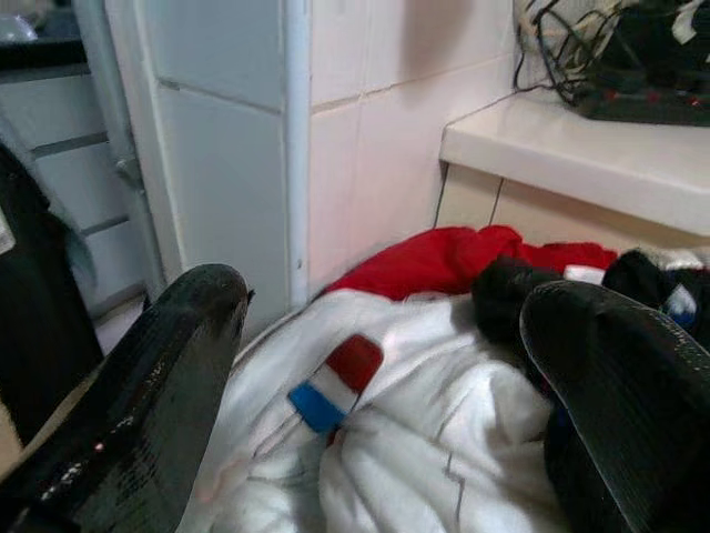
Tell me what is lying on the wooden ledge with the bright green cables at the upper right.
The cables there are dark and pale rather than bright green, and the ledge is smooth and whitish, with a black device showing small red lights on it.

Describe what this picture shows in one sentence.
Two black gripper fingers reach over a pile of white, red and dark fabric beside a tiled wall, with a black device and tangled cables on a ledge at the upper right.

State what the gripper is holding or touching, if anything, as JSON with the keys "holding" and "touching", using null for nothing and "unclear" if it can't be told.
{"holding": null, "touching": "unclear"}

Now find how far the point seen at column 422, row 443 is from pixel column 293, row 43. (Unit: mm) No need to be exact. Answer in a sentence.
The 3D distance between pixel column 293, row 43 and the point seen at column 422, row 443 comes to 211 millimetres.

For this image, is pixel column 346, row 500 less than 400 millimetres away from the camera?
Yes.

